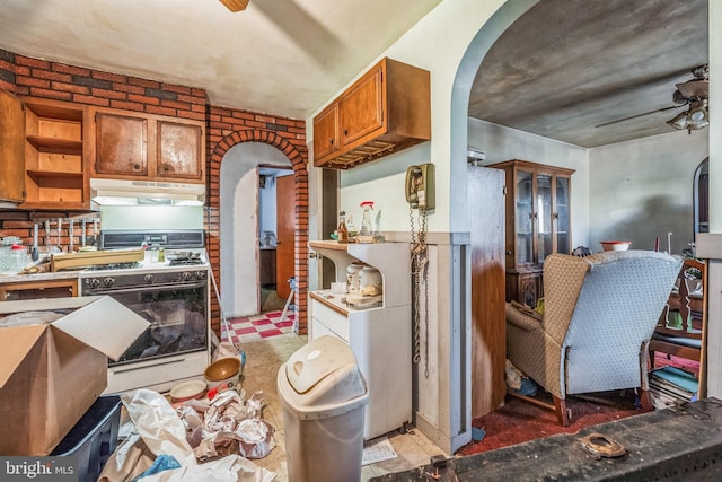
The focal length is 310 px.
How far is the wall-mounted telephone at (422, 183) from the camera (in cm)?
180.9
